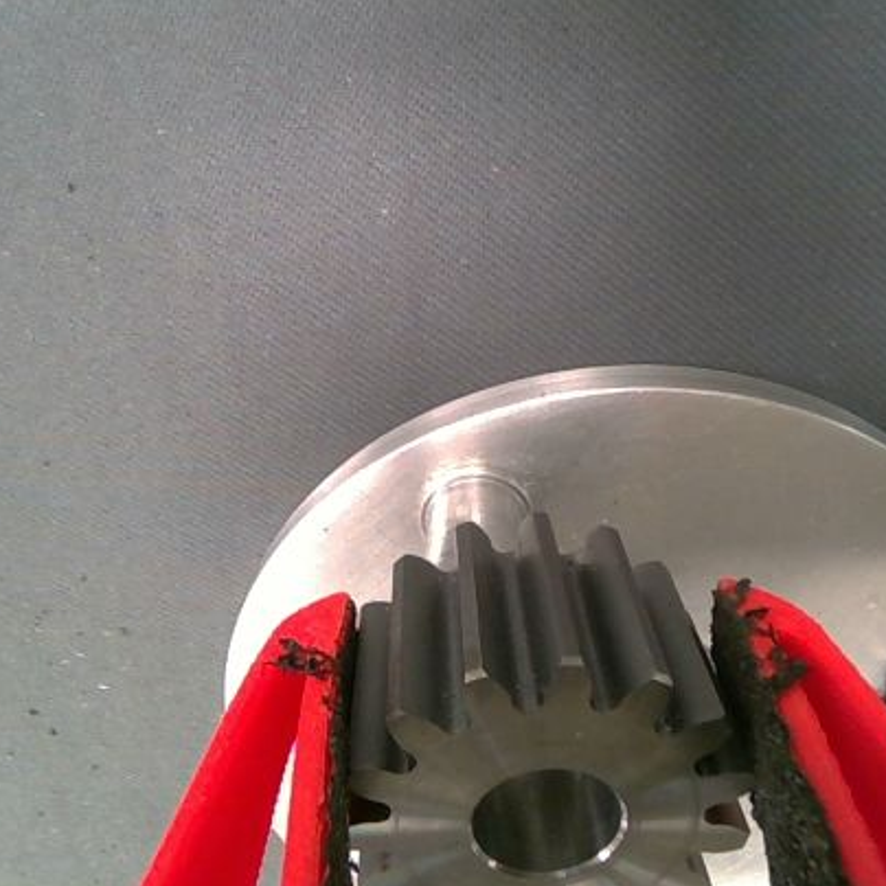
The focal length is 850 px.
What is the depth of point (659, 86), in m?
0.104
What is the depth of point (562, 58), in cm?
10.3
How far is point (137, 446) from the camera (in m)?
0.124
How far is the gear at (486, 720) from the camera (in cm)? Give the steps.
Physical size: about 3.6 cm
Opposite edges: (351, 720), (724, 720)
Apparent size = 724 - 351 = 373 px
Distance = focal length * physical size / apparent size = 850 * 3.6 / 373 = 8.2 cm
